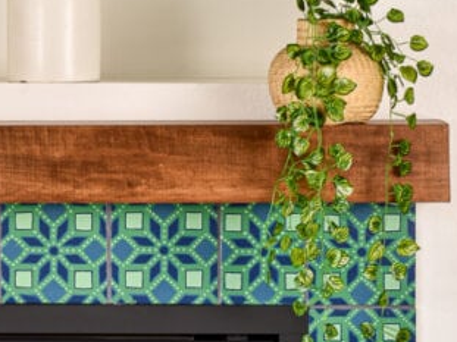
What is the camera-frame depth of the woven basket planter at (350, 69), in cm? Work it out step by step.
Edges: (274, 56), (377, 113)
True size across the line of sight: about 18.8 cm
Size in the image = sqrt((377 - 274)^2 + (113 - 56)^2) = 118 px
Focal length: about 1670 px
Depth = focal length * true size / size in the image = 1670 * 18.8 / 118 = 266.1 cm
